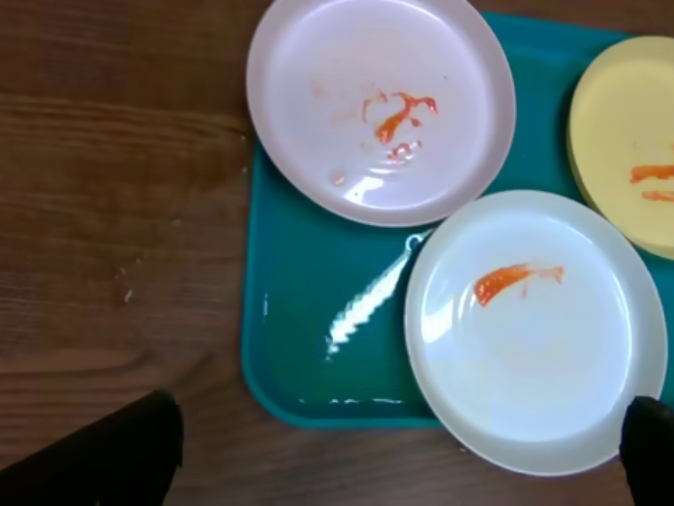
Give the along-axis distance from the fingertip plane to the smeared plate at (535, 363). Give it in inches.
7.0 inches
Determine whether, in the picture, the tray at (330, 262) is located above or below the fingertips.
above
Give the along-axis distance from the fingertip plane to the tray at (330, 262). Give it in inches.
8.0 inches
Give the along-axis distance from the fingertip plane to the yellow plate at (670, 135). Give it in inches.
12.2 inches
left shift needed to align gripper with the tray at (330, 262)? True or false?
true
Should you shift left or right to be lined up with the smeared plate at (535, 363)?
right
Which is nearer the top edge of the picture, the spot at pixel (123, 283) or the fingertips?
the spot at pixel (123, 283)
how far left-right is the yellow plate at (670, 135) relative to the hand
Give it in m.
right: 0.222 metres
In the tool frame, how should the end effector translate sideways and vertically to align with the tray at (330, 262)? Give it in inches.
left: 1.9 inches, then down: 2.7 inches
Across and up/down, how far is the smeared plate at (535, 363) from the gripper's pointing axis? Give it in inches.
right: 3.6 inches, then down: 5.2 inches
